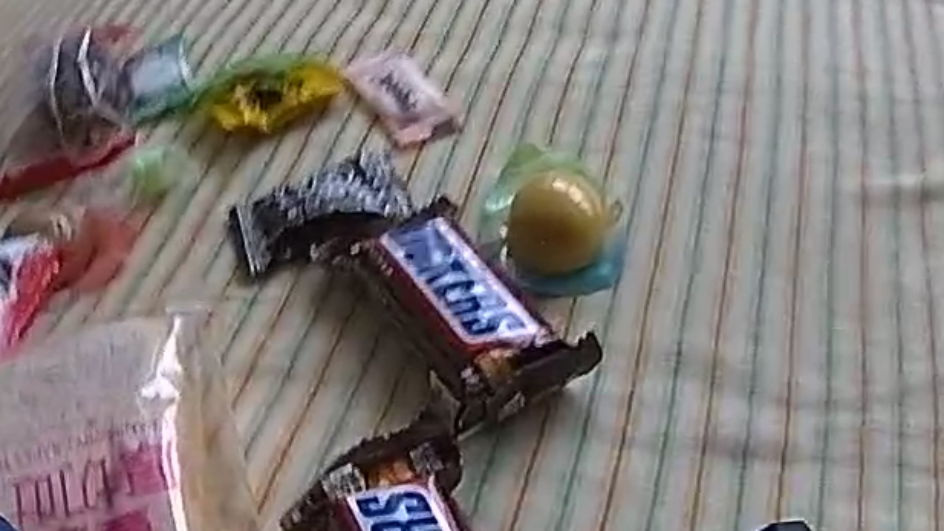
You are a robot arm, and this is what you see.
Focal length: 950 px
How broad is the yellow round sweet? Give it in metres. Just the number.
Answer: 0.027
